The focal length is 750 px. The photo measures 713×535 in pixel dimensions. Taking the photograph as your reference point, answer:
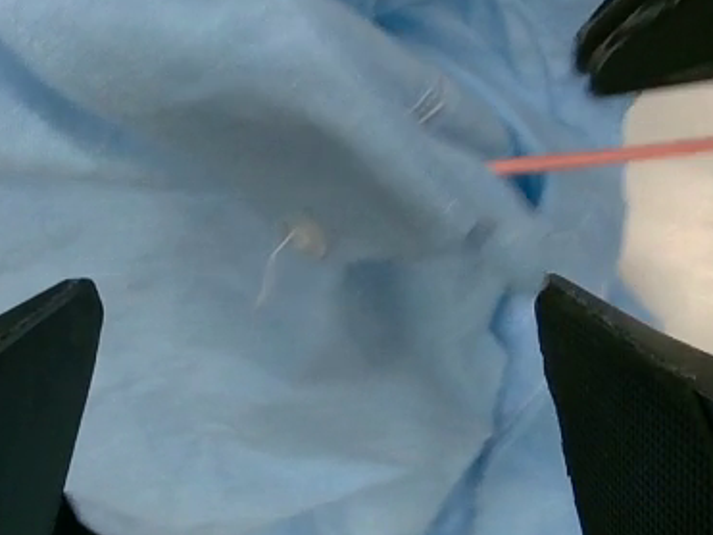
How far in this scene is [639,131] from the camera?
1.754ft

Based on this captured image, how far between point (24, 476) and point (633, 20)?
0.457 feet

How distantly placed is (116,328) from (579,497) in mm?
137

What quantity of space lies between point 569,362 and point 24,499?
3.61 inches

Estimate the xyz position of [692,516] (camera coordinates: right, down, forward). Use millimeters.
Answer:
(39, 29, 93)

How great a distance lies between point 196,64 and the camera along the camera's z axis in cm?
10.3

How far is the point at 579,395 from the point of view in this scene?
0.131 meters

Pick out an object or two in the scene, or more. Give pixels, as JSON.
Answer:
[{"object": "cloth", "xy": [162, 122]}]

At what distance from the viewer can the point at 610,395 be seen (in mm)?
117

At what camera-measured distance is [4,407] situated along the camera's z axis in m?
0.105

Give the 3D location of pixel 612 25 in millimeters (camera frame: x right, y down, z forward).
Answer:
(53, -51, 157)

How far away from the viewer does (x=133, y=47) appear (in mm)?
102

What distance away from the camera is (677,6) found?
146mm

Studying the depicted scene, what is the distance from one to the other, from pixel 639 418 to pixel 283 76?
0.068m

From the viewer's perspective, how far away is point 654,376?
0.101 m
